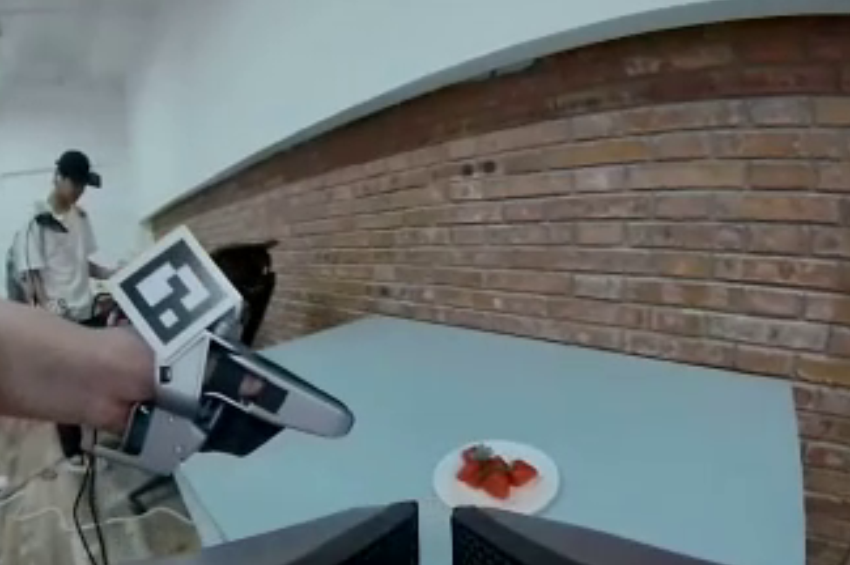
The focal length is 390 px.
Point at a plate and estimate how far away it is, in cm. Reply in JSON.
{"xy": [466, 490], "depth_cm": 43.4}
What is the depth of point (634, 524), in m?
0.356
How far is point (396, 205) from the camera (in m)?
1.178
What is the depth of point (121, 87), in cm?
272.1
